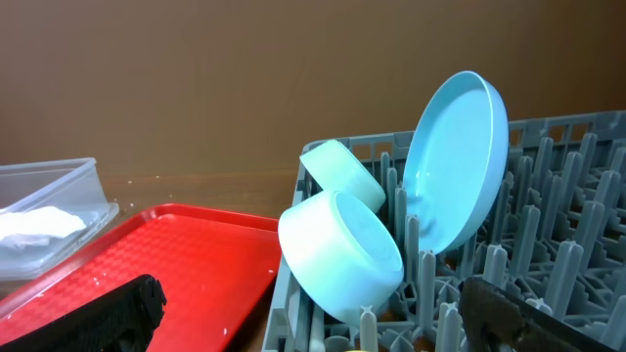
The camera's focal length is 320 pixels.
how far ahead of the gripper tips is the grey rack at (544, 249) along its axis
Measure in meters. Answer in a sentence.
Measured along the approach axis, the fingertips are short of the grey rack at (544, 249) by 0.197 meters.

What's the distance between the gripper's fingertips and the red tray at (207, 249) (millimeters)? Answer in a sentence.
The distance from the fingertips to the red tray at (207, 249) is 373 millimeters.

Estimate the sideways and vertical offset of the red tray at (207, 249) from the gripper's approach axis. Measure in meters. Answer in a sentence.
The alignment correction needed for the red tray at (207, 249) in gripper coordinates is 0.142 meters left and 0.202 meters down.

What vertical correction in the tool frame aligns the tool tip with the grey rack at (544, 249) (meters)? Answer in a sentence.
The TCP, moving up or down in the end effector's frame to center on the grey rack at (544, 249), needs to go 0.137 meters down.

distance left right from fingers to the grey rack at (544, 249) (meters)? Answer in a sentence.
Laterally, the grey rack at (544, 249) lies away from the gripper tips by 0.244 meters right.

